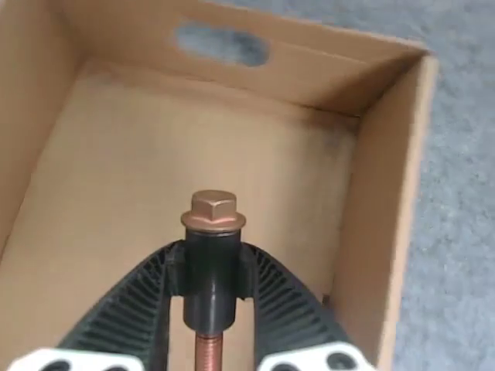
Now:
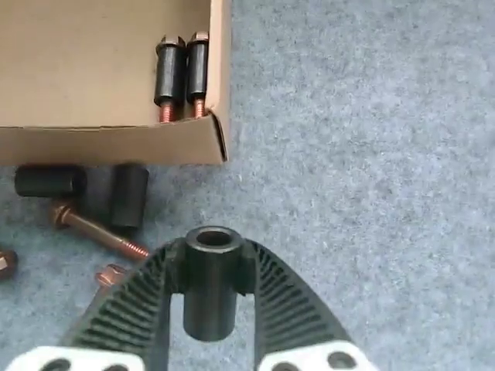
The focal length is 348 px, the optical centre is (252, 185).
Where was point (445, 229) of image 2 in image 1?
out of view
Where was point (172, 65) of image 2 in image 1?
hidden
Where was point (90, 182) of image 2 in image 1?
out of view
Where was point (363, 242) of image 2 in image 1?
out of view
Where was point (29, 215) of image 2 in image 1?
out of view
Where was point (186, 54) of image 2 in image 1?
hidden
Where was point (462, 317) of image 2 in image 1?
out of view
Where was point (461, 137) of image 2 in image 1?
out of view
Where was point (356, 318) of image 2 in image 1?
out of view
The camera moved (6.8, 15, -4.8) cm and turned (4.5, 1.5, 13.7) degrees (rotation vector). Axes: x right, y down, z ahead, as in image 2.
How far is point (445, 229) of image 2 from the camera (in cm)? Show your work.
Match in image 1: out of view, so can't triangulate
Depth ≈ 19.6 cm
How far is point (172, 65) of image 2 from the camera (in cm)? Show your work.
Match in image 1: hidden, so can't triangulate
Depth ≈ 20.5 cm
